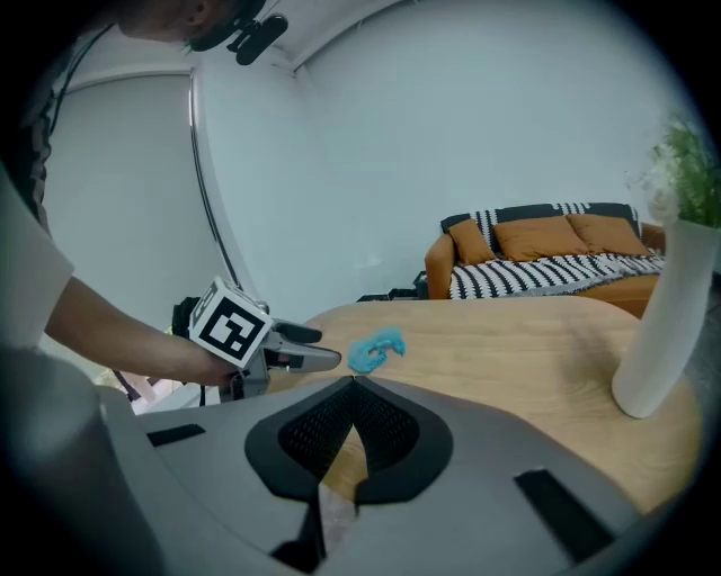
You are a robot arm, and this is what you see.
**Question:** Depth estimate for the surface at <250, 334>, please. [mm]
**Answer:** 161 mm

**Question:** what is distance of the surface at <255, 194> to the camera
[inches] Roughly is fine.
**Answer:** 33 in

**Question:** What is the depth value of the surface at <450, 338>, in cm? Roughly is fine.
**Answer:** 33 cm

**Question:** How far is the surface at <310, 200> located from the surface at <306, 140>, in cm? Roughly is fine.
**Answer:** 58 cm

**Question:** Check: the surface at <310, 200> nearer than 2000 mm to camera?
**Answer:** yes

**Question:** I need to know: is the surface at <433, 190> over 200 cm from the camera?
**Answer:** no

